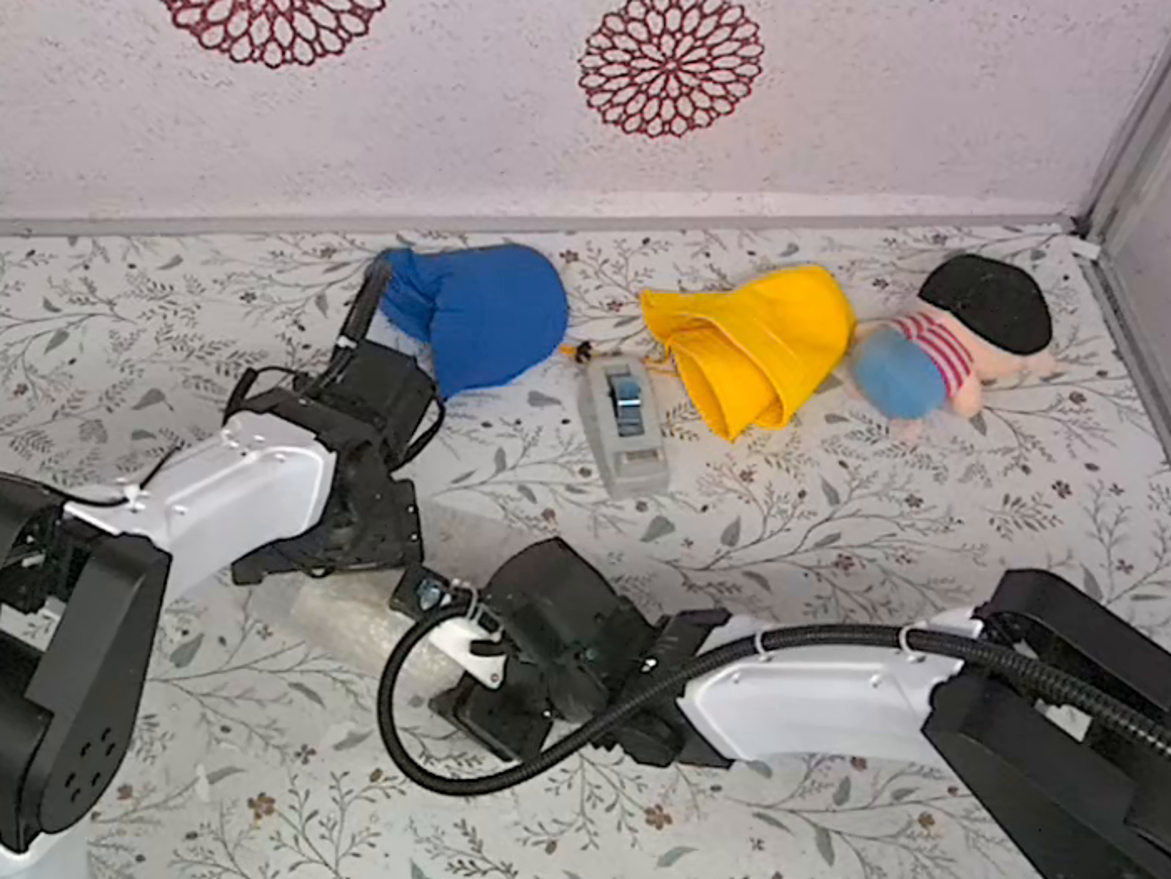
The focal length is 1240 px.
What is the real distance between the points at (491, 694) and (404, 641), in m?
0.08
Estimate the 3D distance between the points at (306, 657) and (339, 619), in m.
0.06
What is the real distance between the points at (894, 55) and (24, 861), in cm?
98.2
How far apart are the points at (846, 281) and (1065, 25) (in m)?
0.29
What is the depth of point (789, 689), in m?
0.60
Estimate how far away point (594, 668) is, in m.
0.72
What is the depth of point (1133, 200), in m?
1.24
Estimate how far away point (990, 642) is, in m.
0.53
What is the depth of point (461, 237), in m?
1.24
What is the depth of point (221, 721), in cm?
91.6
